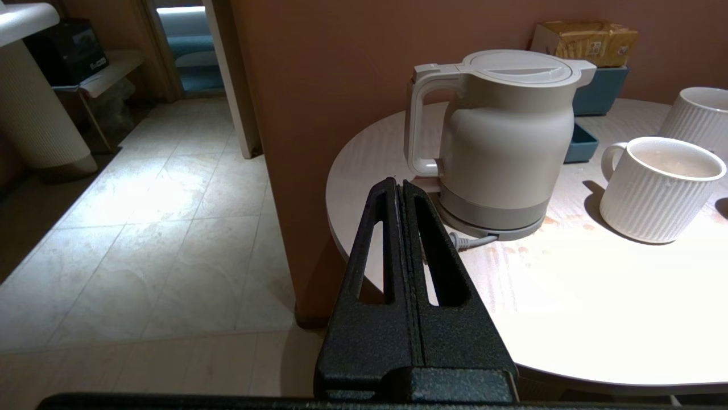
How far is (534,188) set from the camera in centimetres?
40.6

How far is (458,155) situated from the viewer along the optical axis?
412 mm

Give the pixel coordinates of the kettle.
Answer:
[500,136]

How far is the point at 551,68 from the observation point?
14.88 inches

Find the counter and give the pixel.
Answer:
(569, 296)
